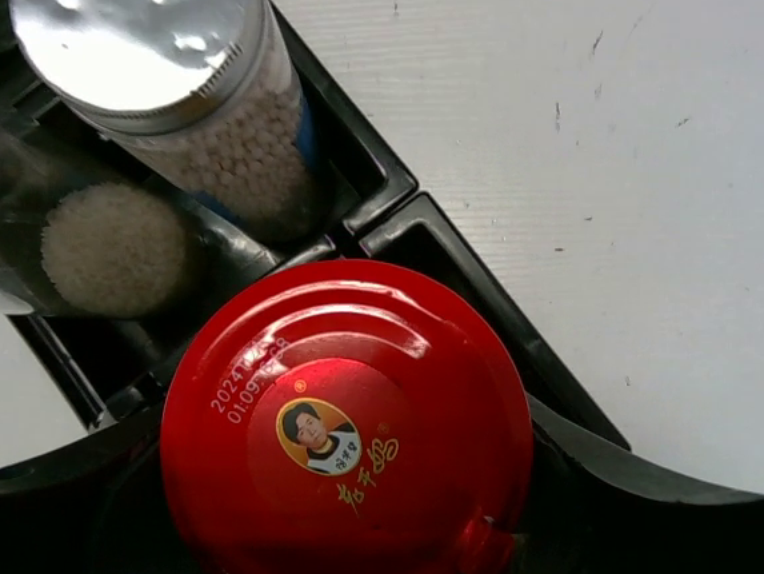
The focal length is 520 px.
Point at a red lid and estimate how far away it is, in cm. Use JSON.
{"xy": [347, 433], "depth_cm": 8.6}
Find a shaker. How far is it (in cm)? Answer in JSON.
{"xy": [187, 79], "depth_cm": 12.0}
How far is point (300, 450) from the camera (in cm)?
8.6
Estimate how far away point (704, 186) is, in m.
0.263
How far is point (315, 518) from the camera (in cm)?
8.5
